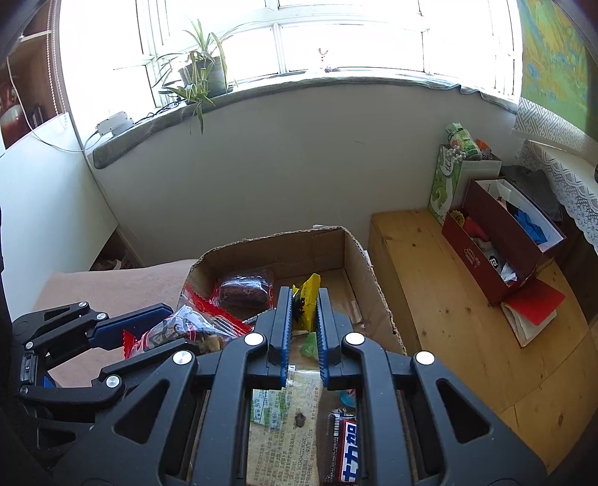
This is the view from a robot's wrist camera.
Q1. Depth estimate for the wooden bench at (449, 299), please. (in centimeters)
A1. 46.7

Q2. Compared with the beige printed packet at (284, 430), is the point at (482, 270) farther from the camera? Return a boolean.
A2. true

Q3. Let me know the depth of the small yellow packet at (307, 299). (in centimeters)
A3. 10.8

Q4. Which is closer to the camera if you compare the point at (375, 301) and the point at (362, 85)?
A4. point at (375, 301)

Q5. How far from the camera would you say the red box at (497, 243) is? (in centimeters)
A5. 43.8

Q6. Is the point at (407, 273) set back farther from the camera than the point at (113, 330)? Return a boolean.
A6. true

